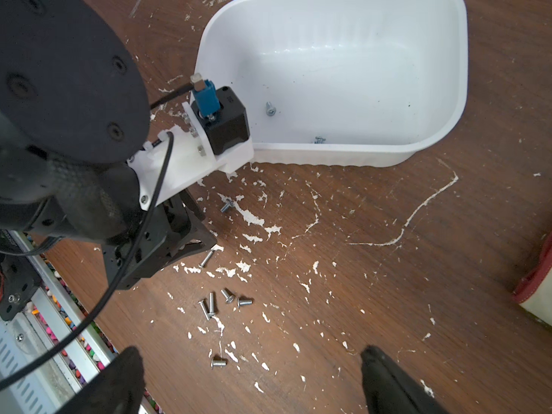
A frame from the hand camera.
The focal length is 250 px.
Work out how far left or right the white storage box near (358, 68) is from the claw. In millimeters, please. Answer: For the white storage box near (358, 68): 122 mm to the right.
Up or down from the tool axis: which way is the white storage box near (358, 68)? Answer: For pointing at the white storage box near (358, 68), the required vertical shift in the gripper frame is up.
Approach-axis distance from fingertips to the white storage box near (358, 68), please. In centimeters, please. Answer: That'd be 26.9 cm.
